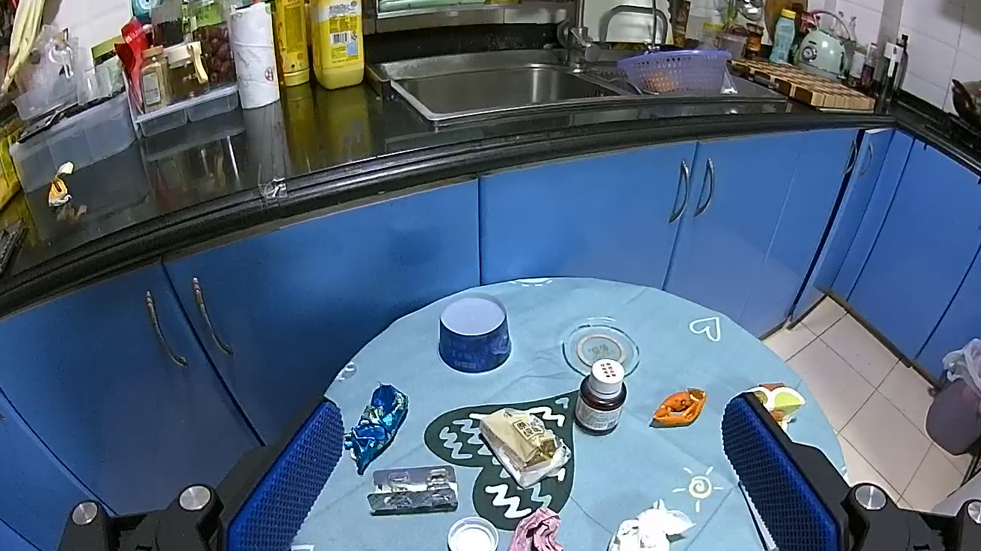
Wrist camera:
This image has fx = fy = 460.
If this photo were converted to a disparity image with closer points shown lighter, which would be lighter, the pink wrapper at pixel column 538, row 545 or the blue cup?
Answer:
the pink wrapper
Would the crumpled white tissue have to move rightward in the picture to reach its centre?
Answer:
no
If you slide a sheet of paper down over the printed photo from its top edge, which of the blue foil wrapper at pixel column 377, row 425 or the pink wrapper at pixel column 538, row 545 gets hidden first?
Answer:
the blue foil wrapper
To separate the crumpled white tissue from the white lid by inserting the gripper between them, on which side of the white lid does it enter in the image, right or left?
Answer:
right
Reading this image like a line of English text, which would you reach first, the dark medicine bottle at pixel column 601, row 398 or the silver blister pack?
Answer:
the silver blister pack
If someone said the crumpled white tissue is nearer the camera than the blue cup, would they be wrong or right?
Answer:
right
